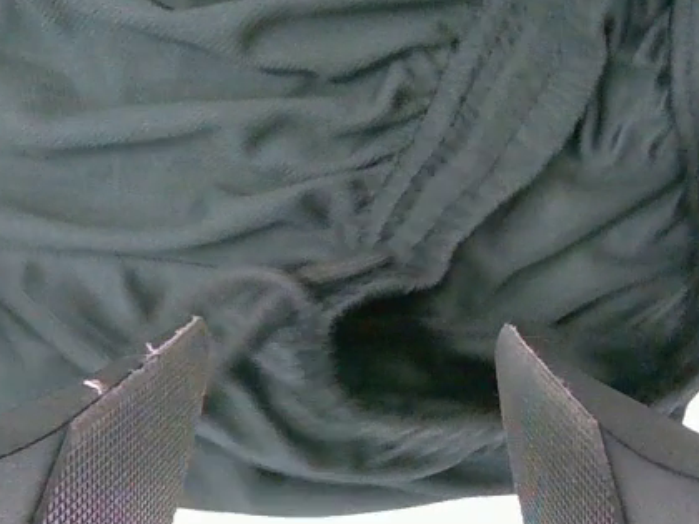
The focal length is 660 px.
Can you estimate how far the waistband seen at <536, 40> is from the point at <147, 0> in cm?
=> about 11.2cm
Between the point at <634, 493> and the point at <312, 107>, which is at greater depth?
=> the point at <312, 107>
How far into the scene is the waistband seen at <536, 40>, counting from the camera in cm?
=> about 17.6cm
How far is the point at <560, 459> from the point at <420, 20> in cm?
=> about 13.3cm
